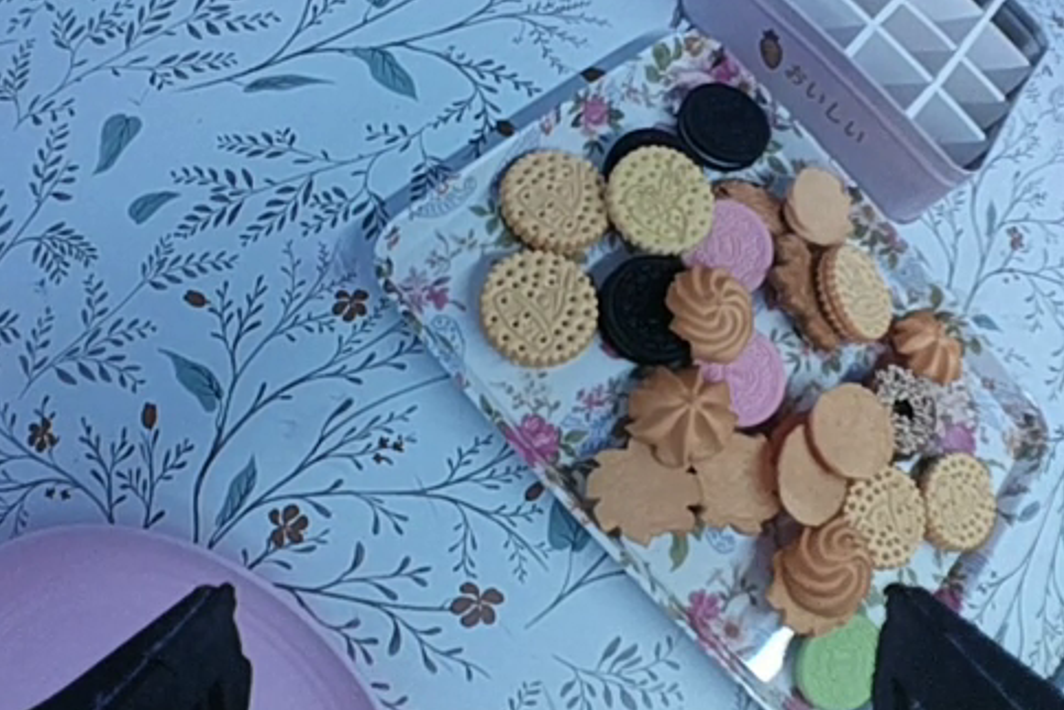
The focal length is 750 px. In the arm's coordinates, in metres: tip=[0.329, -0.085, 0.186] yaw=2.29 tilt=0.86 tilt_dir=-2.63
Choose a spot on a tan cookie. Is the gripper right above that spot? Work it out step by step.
Tan cookie: pixel (535, 300)
Spot straight below the gripper: (444, 582)
Offset right in the picture ≈ 0.030 m
Offset up in the picture ≈ 0.109 m
Picture right, in the arm's axes = (cos(yaw), sin(yaw)) = (cos(2.29), sin(2.29)) = (-0.659, 0.752)
Picture up, in the arm's axes = (-sin(yaw), cos(yaw)) = (-0.752, -0.659)
Move = offset right · picture right + offset up · picture up = 0.030 · (-0.659, 0.752) + 0.109 · (-0.752, -0.659) = (-0.102, -0.049) m
New position = tip + move = (0.329, -0.085) + (-0.102, -0.049) = (0.227, -0.134) m
Distance to move = √((-0.102)² + (-0.049)²) = 0.113 m
Lined up (within 0.02 m)? 0.113 ≥ 0.02, so no
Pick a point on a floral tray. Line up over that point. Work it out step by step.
Floral tray: pixel (559, 416)
Spot straight below the gripper: (444, 582)
Offset right in the picture ≈ 0.042 m
Offset up in the picture ≈ 0.065 m
Picture right, in the arm's axes = (cos(yaw), sin(yaw)) = (cos(2.29), sin(2.29)) = (-0.659, 0.752)
Picture up, in the arm's axes = (-sin(yaw), cos(yaw)) = (-0.752, -0.659)
Move = offset right · picture right + offset up · picture up = 0.042 · (-0.659, 0.752) + 0.065 · (-0.752, -0.659) = (-0.077, -0.011) m
New position = tip + move = (0.329, -0.085) + (-0.077, -0.011) = (0.252, -0.096) m
Distance to move = √((-0.077)² + (-0.011)²) = 0.078 m
Lined up before moving (within 0.02 m)? 0.078 ≥ 0.02, so no
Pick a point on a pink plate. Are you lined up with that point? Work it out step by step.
Pink plate: pixel (38, 609)
Spot straight below the gripper: (444, 582)
Offset right in the picture ≈ -0.152 m
Offset up in the picture ≈ -0.026 m
Picture right, in the arm's axes = (cos(yaw), sin(yaw)) = (cos(2.29), sin(2.29)) = (-0.659, 0.752)
Picture up, in the arm's axes = (-sin(yaw), cos(yaw)) = (-0.752, -0.659)
Move = offset right · picture right + offset up · picture up = -0.152 · (-0.659, 0.752) + (-0.026) · (-0.752, -0.659) = (0.120, -0.097) m
New position = tip + move = (0.329, -0.085) + (0.120, -0.097) = (0.449, -0.182) m
Distance to move = √(0.120² + (-0.097)²) = 0.154 m
Lined up (within 0.02 m)? 0.154 ≥ 0.02, so no
